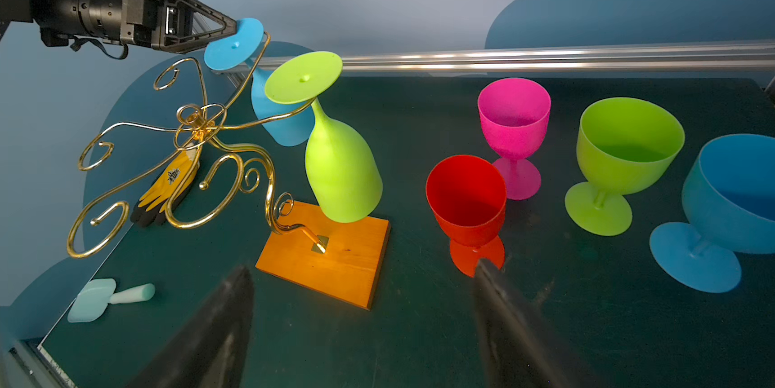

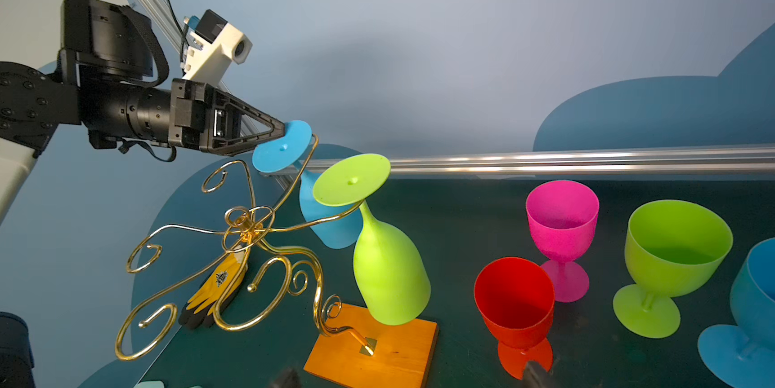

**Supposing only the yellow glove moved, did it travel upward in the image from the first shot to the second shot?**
no

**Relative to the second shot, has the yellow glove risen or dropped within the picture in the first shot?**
risen

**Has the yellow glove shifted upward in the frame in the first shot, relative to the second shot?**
yes

